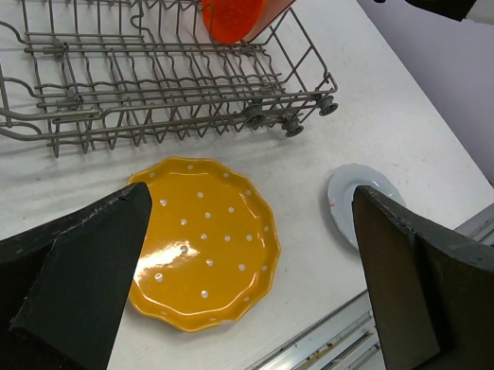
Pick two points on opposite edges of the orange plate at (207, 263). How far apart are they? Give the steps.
Real size ≈ 19.2 cm
Edges: (204, 159), (204, 328)
Size in the image = 328 - 159 = 169 px
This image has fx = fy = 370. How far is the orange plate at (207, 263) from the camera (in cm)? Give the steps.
Depth = focal length · real size / size in the image = 370 · 19.2 / 169 = 42.0 cm
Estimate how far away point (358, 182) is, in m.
0.576
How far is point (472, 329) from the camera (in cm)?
6.4
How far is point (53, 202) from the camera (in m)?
0.383
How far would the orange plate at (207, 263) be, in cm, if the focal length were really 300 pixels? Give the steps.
Depth = focal length · real size / size in the image = 300 · 19.2 / 169 = 34.1 cm
